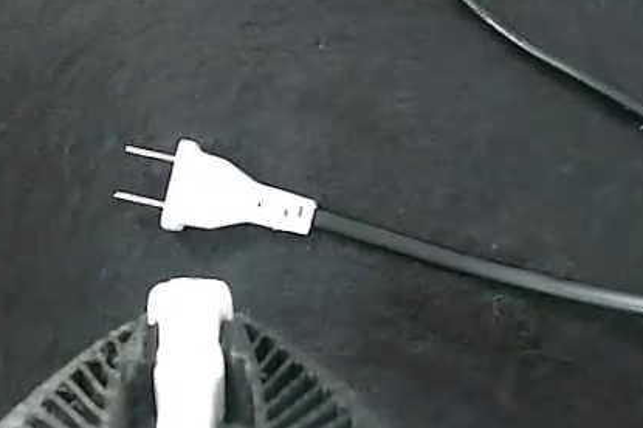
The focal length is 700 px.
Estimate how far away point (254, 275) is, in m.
0.188
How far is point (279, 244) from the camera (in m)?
0.188
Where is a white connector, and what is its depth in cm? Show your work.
Pixel: (186, 388)
Opposite edges: (154, 381), (225, 381)
Size in the image = 225 - 154 = 71 px
True size: about 1.2 cm
Depth = focal length * true size / size in the image = 700 * 1.2 / 71 = 11.8 cm
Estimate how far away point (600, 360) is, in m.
0.170
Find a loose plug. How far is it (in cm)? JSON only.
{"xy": [230, 205], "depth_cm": 18.3}
